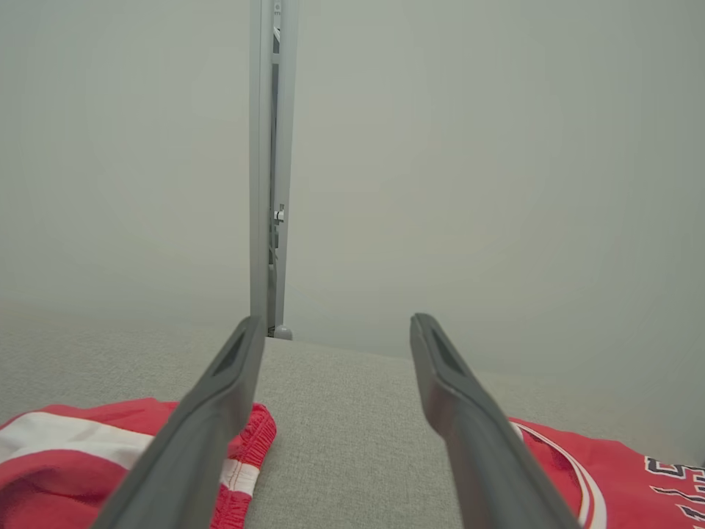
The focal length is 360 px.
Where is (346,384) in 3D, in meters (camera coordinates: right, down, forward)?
(-0.006, 0.126, 0.372)

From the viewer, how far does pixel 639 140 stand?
0.589 m

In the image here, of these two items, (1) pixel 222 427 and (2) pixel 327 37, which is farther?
(2) pixel 327 37

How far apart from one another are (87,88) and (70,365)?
568 mm

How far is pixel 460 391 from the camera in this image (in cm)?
7.5

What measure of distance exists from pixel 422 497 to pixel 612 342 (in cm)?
61.1

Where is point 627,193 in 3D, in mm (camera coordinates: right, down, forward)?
(443, -113, 611)

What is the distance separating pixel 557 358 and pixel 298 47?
28.53 inches

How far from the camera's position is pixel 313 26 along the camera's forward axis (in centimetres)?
60.2

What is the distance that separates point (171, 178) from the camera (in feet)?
2.241

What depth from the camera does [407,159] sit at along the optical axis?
0.639m

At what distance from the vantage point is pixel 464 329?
27.95 inches

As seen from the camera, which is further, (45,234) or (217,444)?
(45,234)

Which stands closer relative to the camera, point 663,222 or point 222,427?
point 222,427

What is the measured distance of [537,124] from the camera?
0.602 m

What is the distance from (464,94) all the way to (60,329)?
2.160 ft

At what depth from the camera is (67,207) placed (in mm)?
723
